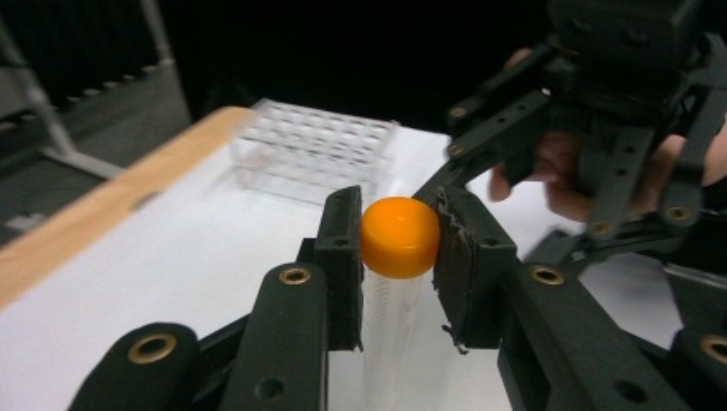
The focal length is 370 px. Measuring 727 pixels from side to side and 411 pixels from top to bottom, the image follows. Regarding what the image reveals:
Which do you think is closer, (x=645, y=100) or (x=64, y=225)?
(x=645, y=100)

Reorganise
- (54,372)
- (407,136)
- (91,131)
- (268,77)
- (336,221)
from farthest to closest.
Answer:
(91,131)
(268,77)
(407,136)
(54,372)
(336,221)

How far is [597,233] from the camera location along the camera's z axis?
0.418 feet

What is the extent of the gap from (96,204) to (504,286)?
47.7 cm

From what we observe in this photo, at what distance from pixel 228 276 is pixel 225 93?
1312 mm

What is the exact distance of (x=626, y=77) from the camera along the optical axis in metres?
0.15

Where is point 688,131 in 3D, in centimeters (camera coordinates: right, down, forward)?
(12.7, -3.0, 14.5)

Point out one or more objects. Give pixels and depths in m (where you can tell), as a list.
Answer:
- orange cap (398,237): 0.097 m
- clear tube (388,326)

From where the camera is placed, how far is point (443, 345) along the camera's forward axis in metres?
0.28

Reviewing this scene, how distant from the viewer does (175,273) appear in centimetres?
32.1

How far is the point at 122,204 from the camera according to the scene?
0.42 meters

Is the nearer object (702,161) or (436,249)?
(436,249)

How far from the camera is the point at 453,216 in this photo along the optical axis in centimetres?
9.3

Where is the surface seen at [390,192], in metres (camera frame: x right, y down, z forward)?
(0.029, -0.015, 0.414)

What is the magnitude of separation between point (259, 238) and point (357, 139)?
13.6cm

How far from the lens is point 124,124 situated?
1.80 metres

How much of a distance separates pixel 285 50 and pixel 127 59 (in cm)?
147.4

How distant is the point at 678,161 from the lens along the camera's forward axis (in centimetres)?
12.9
